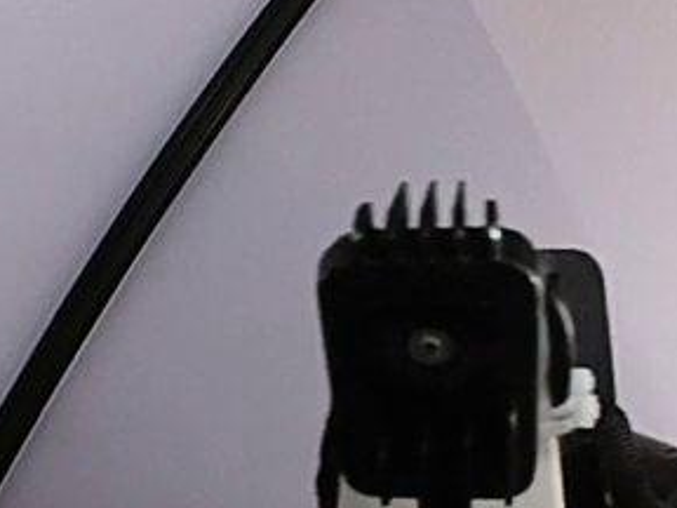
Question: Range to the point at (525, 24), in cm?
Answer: Looks like 78.1 cm.

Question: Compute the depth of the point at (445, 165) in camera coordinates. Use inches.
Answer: I'd estimate 29.8 in.

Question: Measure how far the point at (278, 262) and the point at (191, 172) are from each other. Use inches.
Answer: roughly 5.8 in

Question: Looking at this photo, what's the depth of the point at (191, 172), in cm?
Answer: Close to 84.0 cm.

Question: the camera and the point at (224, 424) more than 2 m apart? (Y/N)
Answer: N

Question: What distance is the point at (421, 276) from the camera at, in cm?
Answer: It's about 12.5 cm away.

